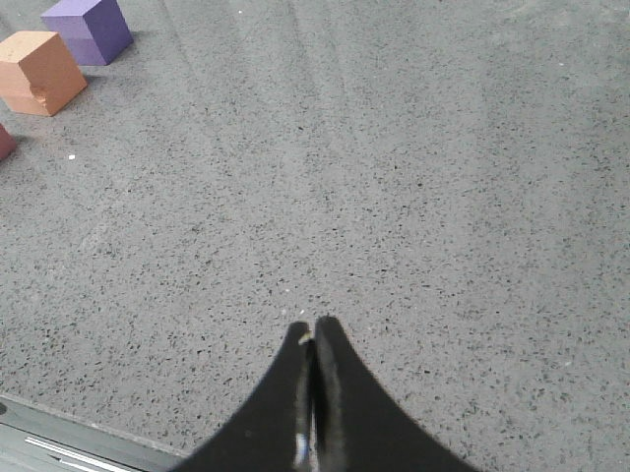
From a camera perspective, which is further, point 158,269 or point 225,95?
point 225,95

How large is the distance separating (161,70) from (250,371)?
38.9cm

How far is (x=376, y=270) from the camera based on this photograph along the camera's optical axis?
310 mm

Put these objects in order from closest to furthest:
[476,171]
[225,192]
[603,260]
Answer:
1. [603,260]
2. [476,171]
3. [225,192]

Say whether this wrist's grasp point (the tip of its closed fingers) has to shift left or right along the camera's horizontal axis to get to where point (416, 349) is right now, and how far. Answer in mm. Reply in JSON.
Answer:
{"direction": "right", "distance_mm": 55}

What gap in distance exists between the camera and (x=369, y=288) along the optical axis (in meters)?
0.302

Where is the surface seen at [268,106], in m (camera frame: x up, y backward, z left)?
(0.112, -0.459, 0.041)

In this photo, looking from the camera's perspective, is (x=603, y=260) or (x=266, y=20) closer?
(x=603, y=260)

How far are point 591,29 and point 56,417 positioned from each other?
1.768ft

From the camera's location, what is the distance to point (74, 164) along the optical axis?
1.447 feet

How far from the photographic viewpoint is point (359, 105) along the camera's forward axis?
43.7 cm

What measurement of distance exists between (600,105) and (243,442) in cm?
41.6

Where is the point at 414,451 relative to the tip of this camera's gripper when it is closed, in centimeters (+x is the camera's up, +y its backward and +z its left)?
(0.2, 5.2, -1.1)

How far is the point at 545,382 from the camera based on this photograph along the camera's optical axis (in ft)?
0.811

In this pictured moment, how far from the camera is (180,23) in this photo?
61.7 cm

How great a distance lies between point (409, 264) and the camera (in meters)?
0.309

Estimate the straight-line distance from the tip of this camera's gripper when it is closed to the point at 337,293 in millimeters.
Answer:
187

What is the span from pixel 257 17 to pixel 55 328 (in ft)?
1.437

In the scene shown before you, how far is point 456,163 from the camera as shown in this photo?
36.6cm

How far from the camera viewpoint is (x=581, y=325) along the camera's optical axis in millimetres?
264

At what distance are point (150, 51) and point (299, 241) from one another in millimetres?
369

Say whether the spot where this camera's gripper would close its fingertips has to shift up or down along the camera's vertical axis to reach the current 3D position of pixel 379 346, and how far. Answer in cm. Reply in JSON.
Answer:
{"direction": "down", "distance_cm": 3.7}

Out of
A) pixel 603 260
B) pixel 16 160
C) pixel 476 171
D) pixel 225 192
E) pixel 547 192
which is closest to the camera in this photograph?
pixel 603 260

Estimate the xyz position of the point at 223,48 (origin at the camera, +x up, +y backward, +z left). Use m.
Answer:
(0.200, -0.553, 0.100)

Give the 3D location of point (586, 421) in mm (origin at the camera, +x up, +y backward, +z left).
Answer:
(-93, -232, -130)

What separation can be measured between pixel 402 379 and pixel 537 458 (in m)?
0.070
